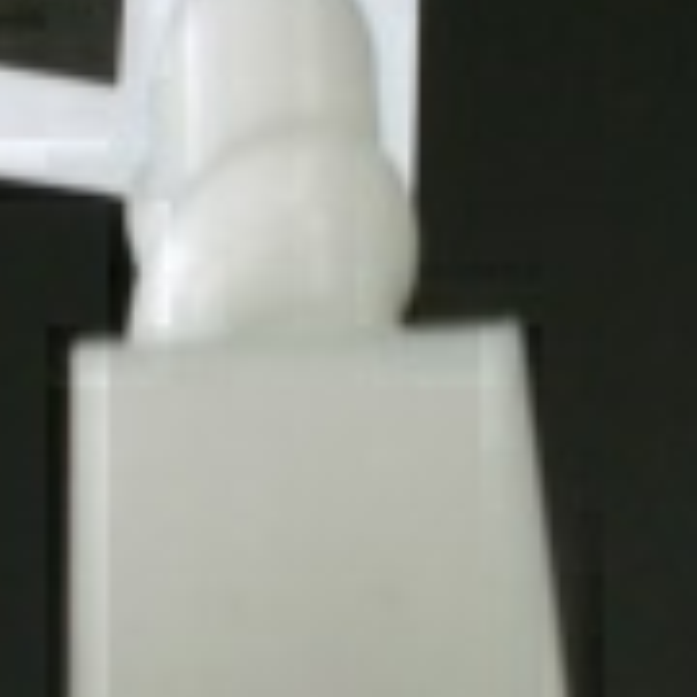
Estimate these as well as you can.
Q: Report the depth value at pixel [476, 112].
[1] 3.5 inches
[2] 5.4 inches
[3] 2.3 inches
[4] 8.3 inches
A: [4]
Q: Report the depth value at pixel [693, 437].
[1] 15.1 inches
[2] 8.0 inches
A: [2]
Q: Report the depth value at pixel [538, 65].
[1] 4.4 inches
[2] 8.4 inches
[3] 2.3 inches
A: [2]
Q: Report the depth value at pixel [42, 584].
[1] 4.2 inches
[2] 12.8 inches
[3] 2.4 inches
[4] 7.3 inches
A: [4]
